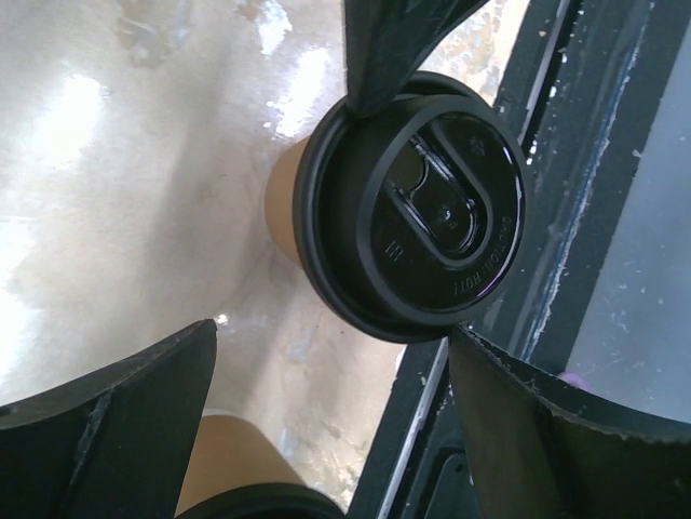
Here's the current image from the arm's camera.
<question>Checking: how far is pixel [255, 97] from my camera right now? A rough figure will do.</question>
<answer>20 cm.</answer>
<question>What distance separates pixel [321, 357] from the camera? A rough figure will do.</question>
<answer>24 cm.</answer>
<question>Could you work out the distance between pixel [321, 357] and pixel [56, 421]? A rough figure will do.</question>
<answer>17 cm.</answer>
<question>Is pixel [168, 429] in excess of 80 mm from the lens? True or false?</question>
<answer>True.</answer>
